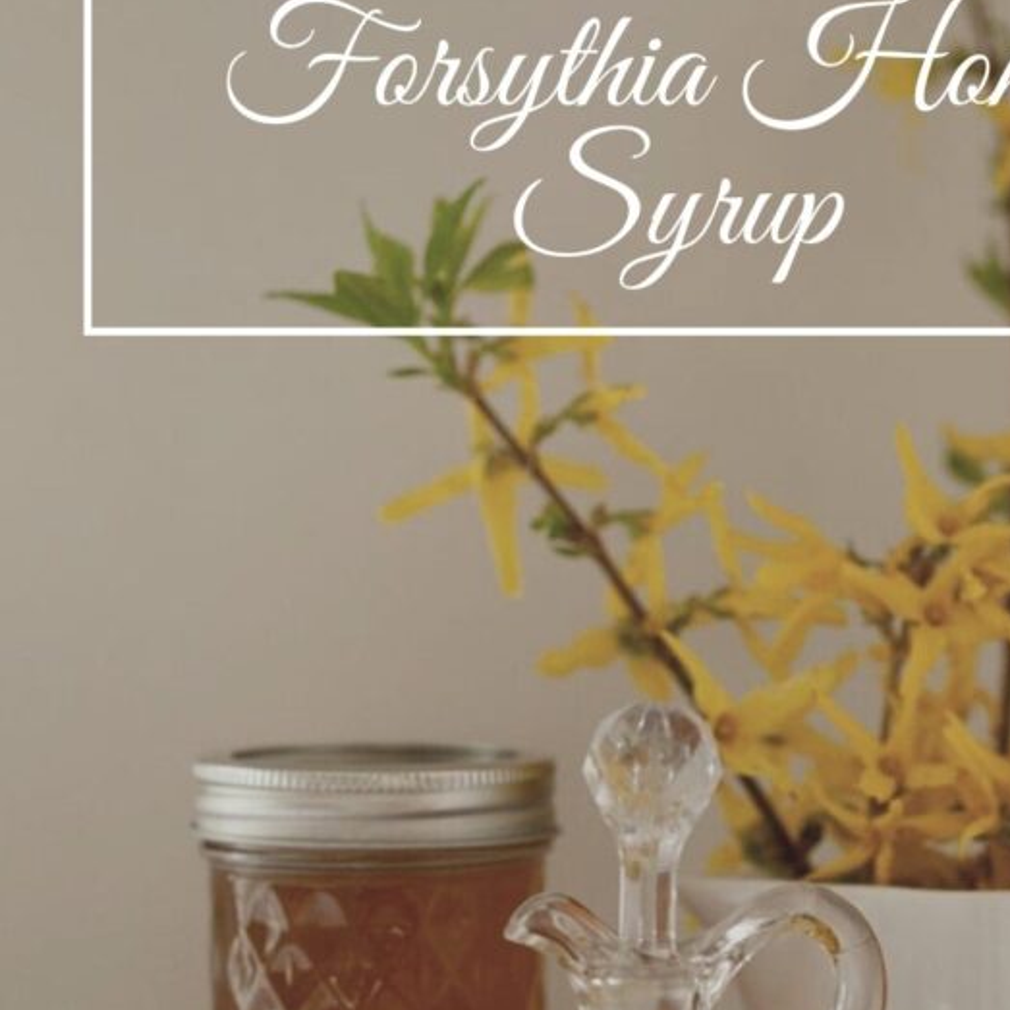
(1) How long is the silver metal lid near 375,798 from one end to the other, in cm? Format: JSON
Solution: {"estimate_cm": 6.9}
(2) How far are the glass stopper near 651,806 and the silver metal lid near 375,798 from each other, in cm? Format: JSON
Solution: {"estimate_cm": 6.7}
